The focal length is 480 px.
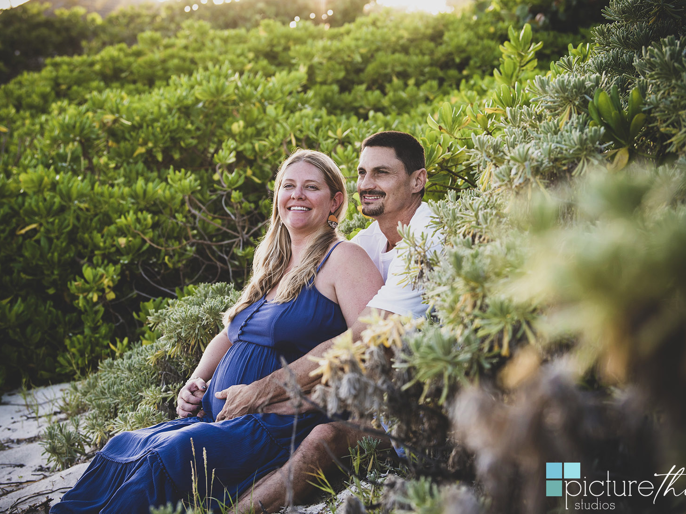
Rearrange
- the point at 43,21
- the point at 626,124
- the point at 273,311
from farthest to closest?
1. the point at 43,21
2. the point at 273,311
3. the point at 626,124

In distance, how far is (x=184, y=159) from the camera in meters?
5.37

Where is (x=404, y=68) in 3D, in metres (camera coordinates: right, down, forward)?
(0.82, -2.52, 6.39)

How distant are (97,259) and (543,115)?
3.95 metres

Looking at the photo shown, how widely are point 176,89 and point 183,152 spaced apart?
1015mm

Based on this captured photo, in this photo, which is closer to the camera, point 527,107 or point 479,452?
point 479,452

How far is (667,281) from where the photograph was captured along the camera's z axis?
3.06 feet

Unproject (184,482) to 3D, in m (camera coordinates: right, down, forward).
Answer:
(-0.67, 0.96, 2.02)

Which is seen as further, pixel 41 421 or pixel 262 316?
pixel 41 421

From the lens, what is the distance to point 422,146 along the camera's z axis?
9.54 feet

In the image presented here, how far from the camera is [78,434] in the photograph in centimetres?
323

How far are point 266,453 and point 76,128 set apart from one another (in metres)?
4.28

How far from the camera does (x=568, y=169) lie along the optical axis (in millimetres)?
1498

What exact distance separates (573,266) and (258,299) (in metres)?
2.11

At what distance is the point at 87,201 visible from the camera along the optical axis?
451cm

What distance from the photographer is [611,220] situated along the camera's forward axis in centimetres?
101

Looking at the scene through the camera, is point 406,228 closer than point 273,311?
Yes

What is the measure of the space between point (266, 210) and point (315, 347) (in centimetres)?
261

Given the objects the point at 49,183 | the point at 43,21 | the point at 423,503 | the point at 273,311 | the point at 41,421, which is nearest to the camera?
the point at 423,503

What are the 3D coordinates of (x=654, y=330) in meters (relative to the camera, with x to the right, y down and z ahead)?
(0.61, 0.15, 0.95)

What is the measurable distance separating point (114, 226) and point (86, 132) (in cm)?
131

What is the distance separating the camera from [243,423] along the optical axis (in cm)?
226

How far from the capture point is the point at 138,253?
174 inches
